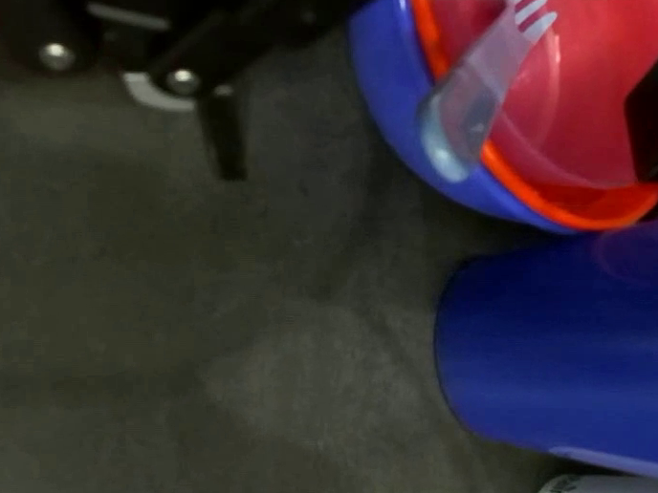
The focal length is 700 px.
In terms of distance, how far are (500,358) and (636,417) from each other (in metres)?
0.044

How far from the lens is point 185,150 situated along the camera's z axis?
0.200 m

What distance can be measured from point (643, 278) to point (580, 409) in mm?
43

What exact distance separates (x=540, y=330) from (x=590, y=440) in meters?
0.035

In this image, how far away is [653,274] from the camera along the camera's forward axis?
198 millimetres

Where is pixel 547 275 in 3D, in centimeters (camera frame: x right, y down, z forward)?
(6.9, 0.9, 22.7)

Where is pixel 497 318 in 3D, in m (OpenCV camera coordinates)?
(0.055, 0.024, 0.234)

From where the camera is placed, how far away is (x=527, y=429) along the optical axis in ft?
0.763

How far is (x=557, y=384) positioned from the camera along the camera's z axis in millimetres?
215

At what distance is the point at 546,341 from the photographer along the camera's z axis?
218mm

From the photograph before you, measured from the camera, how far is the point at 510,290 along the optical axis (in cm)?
23.5

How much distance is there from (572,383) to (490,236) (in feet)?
0.277

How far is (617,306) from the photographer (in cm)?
20.2

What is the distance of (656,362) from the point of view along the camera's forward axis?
0.628 ft
